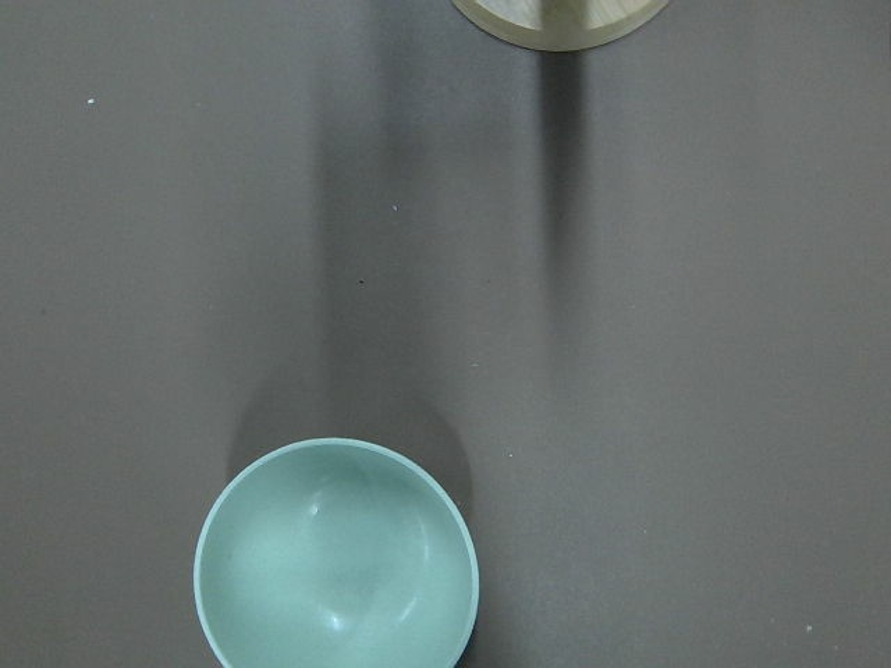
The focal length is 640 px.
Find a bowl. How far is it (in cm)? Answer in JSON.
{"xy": [336, 557], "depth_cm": 35.4}
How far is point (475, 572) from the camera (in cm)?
29.9
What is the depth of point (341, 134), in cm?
35.2
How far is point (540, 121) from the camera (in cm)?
34.5
